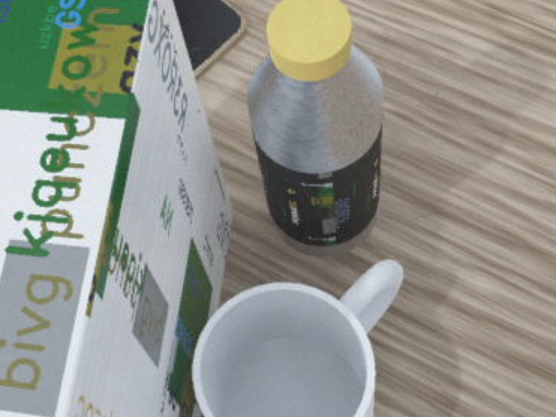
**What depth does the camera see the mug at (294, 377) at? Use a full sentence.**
Relative to the camera, the mug at (294, 377) sits at a depth of 491 millimeters.

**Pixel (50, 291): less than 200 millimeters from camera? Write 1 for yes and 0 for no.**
0

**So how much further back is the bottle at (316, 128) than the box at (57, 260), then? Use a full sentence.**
Measured from the camera, the bottle at (316, 128) sits behind the box at (57, 260) by 106 millimeters.

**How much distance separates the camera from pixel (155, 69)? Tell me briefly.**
From the lens, pixel (155, 69) is about 339 millimeters away.

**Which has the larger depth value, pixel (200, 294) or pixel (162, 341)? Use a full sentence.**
Comparing pixel (162, 341) and pixel (200, 294), the more distant object is pixel (200, 294).

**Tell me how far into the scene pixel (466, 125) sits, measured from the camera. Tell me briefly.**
The scene depth at pixel (466, 125) is 539 millimeters.

